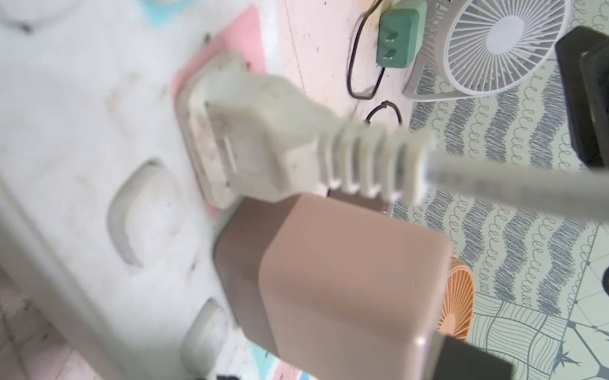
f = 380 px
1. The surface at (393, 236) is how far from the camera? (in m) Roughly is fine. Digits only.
0.10
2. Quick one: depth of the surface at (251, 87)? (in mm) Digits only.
75
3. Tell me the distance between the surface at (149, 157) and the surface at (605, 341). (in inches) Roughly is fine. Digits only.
32
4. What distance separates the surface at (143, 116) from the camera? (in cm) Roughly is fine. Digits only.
6
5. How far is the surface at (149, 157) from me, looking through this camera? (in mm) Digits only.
64
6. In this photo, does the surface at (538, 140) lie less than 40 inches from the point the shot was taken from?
Yes.
